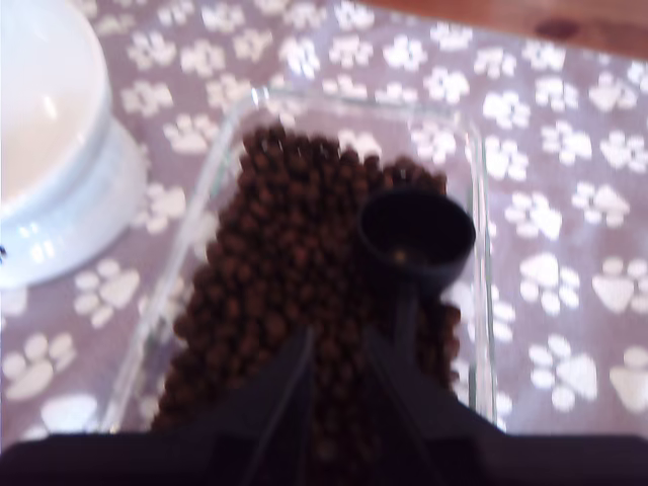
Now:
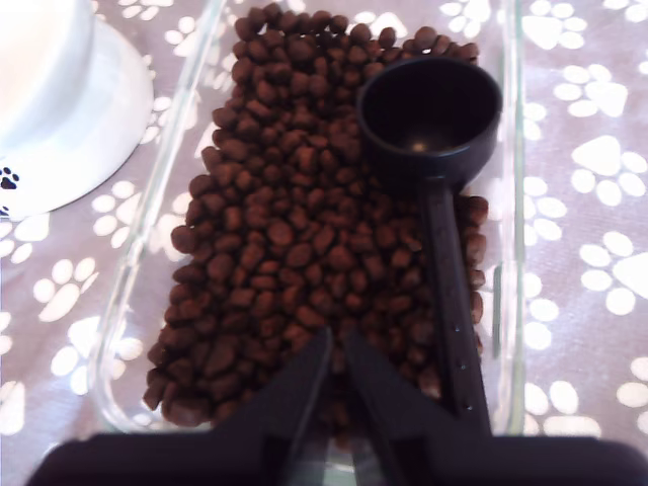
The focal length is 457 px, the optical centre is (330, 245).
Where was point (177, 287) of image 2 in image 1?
[173, 372]
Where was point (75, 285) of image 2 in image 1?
[49, 363]
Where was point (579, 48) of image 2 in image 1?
[524, 180]
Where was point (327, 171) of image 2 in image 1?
[318, 269]
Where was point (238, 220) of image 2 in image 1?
[237, 310]
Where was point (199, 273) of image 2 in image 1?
[197, 360]
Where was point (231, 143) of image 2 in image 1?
[233, 240]
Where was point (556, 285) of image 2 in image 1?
[510, 381]
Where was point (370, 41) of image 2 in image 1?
[358, 164]
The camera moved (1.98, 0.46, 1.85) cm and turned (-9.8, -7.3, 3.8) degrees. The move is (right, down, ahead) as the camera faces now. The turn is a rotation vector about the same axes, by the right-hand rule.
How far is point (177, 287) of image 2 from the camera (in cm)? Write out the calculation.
Same point in image 1: (173, 372)
Lens distortion: small
Without the rotation = (173, 372) rotated by (9.8, 7.3, -3.8) degrees = (245, 296)
Disparity in x = 245 − 177 = 68 px
Pixels from centre = 245 − 330 = -85 px
Depth = (focal length × move right − pixels from centre × move ahead) / disparity = (457 × 1.98 − (-85) × 1.85) / 68 = (904.86 − (-157.25)) / 68 = 1062.11 / 68 = 15.6 cm
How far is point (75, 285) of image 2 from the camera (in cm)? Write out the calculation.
Same point in image 1: (49, 363)
Lens distortion: small
Without the rotation = (49, 363) rotated by (9.8, 7.3, -3.8) degrees = (136, 292)
Disparity in x = 136 − 75 = 61 px
Pixels from centre = 136 − 330 = -194 px
Depth = (focal length × move right − pixels from centre × move ahead) / disparity = (457 × 1.98 − (-194) × 1.85) / 61 = (904.86 − (-358.9)) / 61 = 1263.76 / 61 = 20.7 cm
